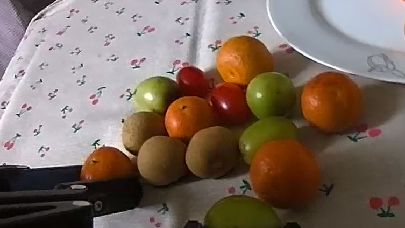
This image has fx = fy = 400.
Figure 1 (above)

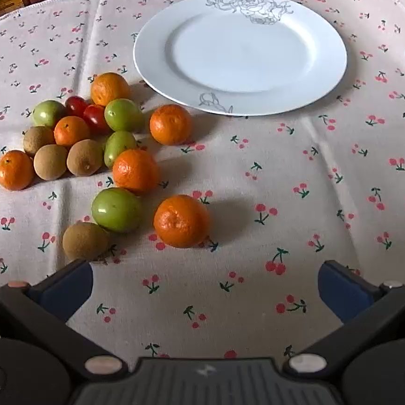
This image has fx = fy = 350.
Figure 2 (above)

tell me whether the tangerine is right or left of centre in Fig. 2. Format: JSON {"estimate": "left"}
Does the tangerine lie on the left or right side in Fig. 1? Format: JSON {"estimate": "right"}
